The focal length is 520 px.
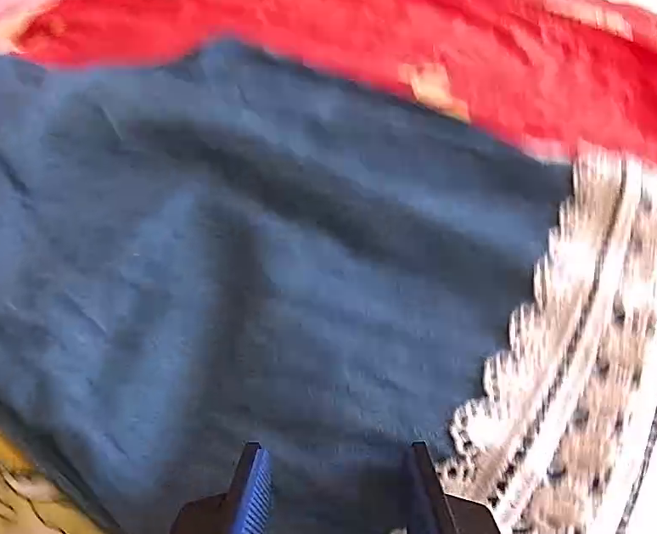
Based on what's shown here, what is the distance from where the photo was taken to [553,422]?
12.9cm

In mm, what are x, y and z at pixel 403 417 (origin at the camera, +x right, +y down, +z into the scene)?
(21, 41, 138)

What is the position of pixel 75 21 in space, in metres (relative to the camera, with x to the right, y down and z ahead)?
(-0.259, -0.263, 0.456)

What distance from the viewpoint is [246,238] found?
7.44 inches

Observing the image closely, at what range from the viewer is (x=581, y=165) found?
19.8cm

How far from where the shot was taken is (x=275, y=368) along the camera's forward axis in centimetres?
15.1

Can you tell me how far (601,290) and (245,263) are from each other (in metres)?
0.12

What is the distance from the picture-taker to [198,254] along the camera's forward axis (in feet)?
0.61

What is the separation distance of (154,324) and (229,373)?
3.4 cm

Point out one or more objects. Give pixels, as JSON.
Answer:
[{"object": "white lace hem", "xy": [586, 338]}]

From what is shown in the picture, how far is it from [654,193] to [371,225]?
0.387 ft

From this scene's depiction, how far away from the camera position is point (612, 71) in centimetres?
34.3

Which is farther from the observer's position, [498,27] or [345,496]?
[498,27]

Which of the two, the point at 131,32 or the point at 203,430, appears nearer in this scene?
the point at 203,430

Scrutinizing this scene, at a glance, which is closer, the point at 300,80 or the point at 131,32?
the point at 300,80

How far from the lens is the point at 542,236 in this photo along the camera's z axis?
0.18m

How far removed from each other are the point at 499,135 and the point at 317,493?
166mm

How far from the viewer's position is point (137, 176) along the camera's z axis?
8.82 inches
